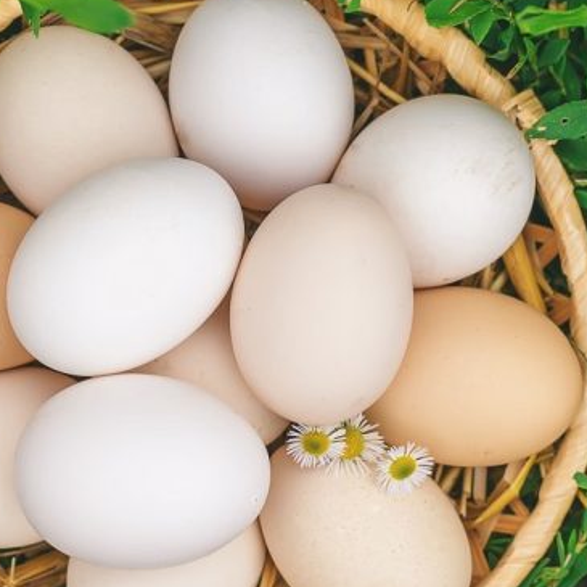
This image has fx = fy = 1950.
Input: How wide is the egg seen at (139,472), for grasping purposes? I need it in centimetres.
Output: 4.5
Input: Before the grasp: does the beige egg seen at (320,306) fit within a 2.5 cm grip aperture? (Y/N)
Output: N.
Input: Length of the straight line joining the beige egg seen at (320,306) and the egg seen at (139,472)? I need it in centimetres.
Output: 5.7
